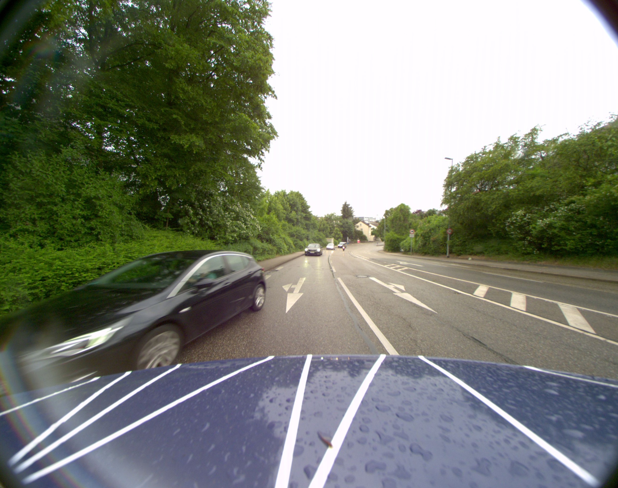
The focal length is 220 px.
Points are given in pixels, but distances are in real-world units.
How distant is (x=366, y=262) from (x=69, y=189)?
56.5 ft

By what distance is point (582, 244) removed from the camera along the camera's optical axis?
475 inches

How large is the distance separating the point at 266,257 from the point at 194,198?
8.50 meters

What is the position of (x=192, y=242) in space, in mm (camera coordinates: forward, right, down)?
(10360, -5618, -194)

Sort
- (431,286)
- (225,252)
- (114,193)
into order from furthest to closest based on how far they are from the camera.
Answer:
(225,252), (431,286), (114,193)

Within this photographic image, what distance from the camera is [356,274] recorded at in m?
11.8

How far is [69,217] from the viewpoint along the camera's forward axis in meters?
5.68

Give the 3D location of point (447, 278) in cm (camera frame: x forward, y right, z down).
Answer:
(1037, 654, 152)

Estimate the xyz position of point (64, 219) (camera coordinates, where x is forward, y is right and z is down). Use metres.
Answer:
(5.35, -6.07, -0.67)

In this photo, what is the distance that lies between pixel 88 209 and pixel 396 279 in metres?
11.2

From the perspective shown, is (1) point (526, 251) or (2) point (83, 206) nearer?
(2) point (83, 206)

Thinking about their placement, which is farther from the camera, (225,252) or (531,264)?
(531,264)

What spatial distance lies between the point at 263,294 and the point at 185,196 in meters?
7.78

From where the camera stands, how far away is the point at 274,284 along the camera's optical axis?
8.97 m

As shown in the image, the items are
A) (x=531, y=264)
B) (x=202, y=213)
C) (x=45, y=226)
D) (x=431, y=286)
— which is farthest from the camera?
(x=531, y=264)

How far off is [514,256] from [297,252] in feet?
71.7

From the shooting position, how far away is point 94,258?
17.5 ft

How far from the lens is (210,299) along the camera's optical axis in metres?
3.35

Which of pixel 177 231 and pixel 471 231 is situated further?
pixel 471 231

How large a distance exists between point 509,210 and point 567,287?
957 cm

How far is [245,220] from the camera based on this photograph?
1462 centimetres

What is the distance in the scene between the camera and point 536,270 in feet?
43.0

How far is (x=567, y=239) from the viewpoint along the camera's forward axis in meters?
11.8
